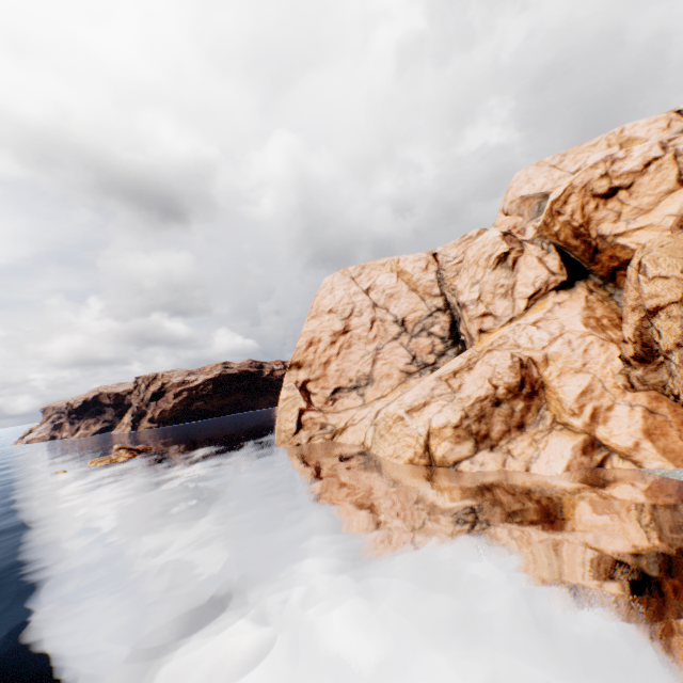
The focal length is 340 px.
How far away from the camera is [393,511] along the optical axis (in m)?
20.8

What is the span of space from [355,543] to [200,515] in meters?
13.4

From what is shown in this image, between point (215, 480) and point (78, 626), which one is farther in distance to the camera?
point (215, 480)

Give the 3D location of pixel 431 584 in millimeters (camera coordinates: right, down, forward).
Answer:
(3637, 9792, 13773)

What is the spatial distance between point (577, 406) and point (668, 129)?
163 ft

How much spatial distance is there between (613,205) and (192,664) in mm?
44570

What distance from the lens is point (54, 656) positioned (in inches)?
512

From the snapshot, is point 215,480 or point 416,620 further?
point 215,480

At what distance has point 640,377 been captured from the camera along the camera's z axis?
24.6 metres

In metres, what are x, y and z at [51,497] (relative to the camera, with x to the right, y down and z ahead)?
(-31.23, 16.85, 36.81)

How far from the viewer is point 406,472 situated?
27.4 metres

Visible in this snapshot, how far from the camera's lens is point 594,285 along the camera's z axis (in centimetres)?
3488

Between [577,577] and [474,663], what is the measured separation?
579 centimetres

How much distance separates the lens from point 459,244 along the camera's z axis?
53812mm

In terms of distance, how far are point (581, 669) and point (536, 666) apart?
112 centimetres

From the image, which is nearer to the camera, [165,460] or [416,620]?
[416,620]

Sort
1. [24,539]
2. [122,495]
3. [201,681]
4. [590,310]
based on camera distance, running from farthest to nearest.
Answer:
[122,495]
[590,310]
[24,539]
[201,681]

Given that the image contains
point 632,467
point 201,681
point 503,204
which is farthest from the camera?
point 503,204

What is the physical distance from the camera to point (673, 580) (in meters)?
12.0

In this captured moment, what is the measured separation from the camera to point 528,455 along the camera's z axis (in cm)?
2459

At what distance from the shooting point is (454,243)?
55062mm

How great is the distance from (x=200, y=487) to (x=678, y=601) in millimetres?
32583

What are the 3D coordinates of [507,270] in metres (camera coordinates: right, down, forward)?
(19.00, -8.12, 39.09)
